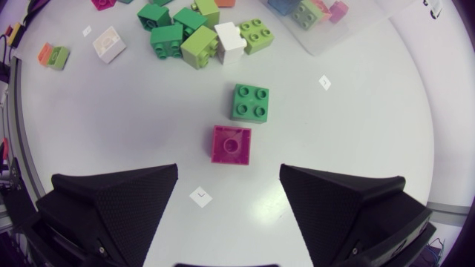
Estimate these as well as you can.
Planning a pinch grasp on the green brick at pixel x=250, y=101: how wide is it? Roughly is fine. Spell it out. -> Three centimetres
Can you measure the magenta brick at pixel x=231, y=144 to the green brick at pixel x=250, y=101? Roughly is fine. Spell it out. -> Four centimetres
How much distance separates the camera from the green brick at pixel x=250, y=101? Roughly is fine. Spell it out. -> Fifteen centimetres
